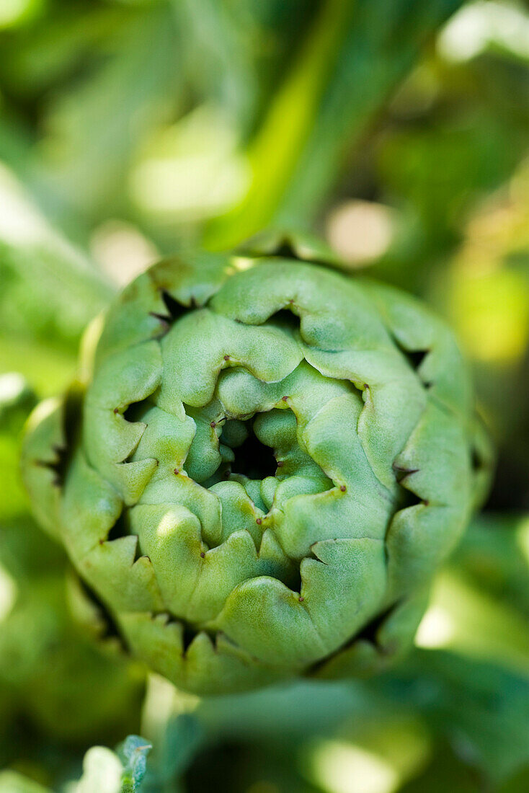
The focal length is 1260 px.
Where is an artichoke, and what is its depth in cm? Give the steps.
Position in the image: (260, 467)
Edge pixels: (99, 597), (441, 324)
Span in pixels = sqrt((441 - 99)^2 + (597 - 324)^2) = 438 px
Physical span: about 9.5 cm
Depth = focal length * physical span / span in pixels = 1260 * 9.5 / 438 = 27.3 cm
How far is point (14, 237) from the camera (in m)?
0.372
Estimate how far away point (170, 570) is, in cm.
26.6
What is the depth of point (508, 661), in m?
0.345
